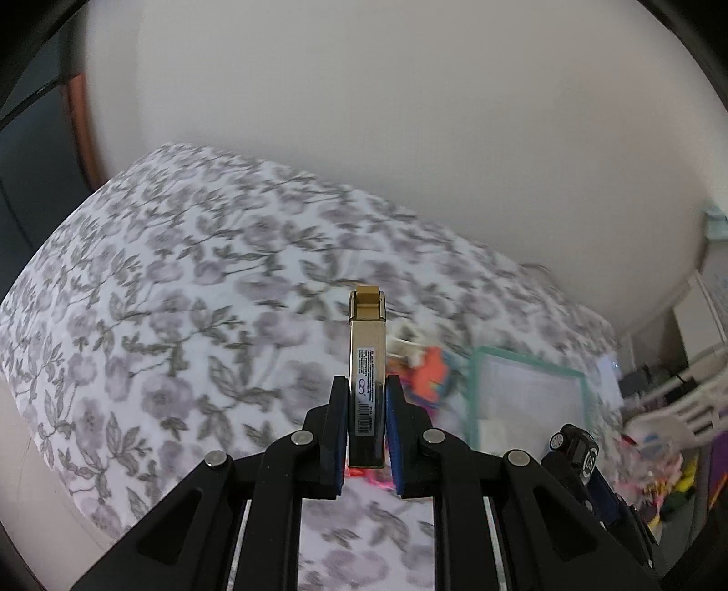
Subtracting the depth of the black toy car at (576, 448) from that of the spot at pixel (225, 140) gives 0.420m.
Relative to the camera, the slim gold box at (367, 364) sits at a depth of 0.121m.
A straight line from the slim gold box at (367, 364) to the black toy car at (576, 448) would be 0.137m long.
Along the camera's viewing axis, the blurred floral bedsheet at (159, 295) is 0.313m out.
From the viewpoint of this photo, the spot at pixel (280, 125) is 0.475m away.
